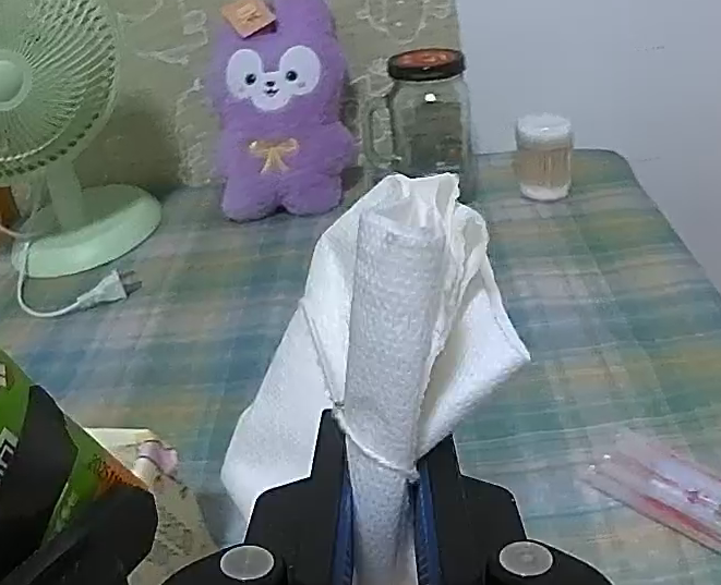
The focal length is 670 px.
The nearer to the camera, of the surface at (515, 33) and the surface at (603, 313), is the surface at (603, 313).
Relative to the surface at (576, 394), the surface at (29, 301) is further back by 17.7 centimeters.
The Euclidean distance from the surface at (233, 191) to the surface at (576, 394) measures 38.8 centimeters.
